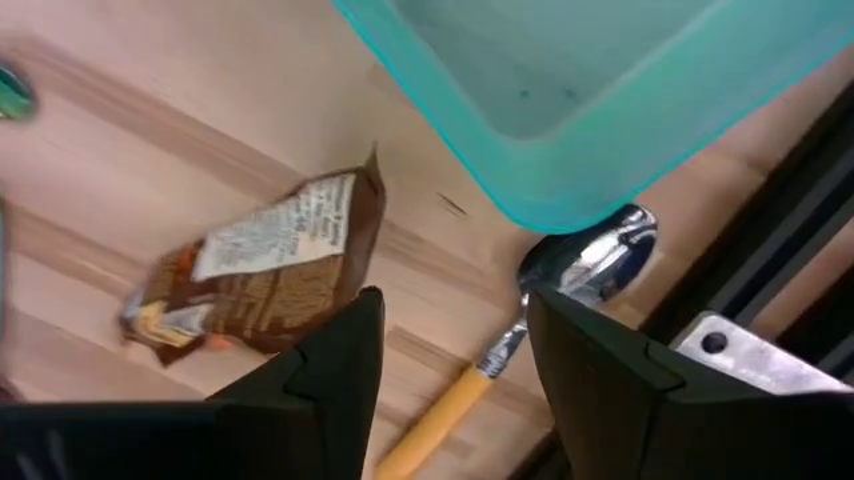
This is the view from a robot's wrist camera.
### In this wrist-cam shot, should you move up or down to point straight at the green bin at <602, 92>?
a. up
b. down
a.

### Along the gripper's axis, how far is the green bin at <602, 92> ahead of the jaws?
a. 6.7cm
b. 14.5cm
a.

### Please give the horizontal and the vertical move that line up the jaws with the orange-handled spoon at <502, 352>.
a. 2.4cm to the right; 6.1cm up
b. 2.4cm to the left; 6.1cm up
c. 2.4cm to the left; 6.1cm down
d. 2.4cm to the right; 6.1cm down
d.

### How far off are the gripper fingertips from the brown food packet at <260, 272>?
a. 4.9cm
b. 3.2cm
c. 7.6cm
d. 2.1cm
c.

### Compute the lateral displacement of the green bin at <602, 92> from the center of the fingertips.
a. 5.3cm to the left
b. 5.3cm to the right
b.

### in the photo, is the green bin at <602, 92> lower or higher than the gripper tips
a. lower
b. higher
b.

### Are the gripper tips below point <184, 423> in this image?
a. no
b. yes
a.

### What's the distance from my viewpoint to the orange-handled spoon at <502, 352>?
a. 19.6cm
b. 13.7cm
a.

